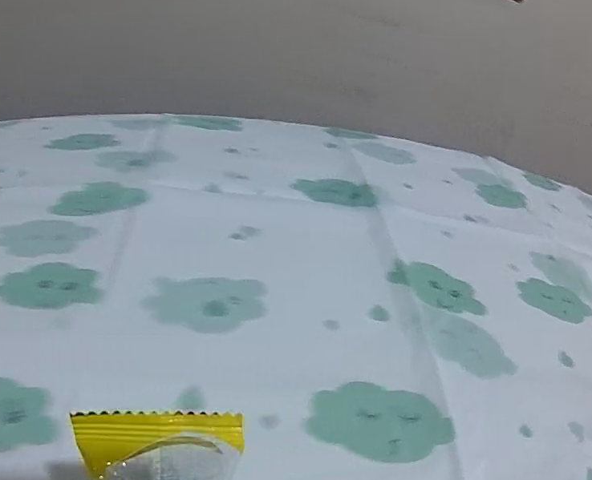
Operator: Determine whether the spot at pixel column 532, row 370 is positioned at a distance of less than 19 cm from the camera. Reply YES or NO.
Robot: NO
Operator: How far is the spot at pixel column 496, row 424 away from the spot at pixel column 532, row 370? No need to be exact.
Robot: 6 cm
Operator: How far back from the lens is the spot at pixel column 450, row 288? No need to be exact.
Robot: 31 cm
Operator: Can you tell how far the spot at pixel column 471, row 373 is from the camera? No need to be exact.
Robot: 25 cm
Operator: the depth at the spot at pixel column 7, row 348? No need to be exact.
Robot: 21 cm
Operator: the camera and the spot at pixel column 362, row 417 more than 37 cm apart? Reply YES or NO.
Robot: NO
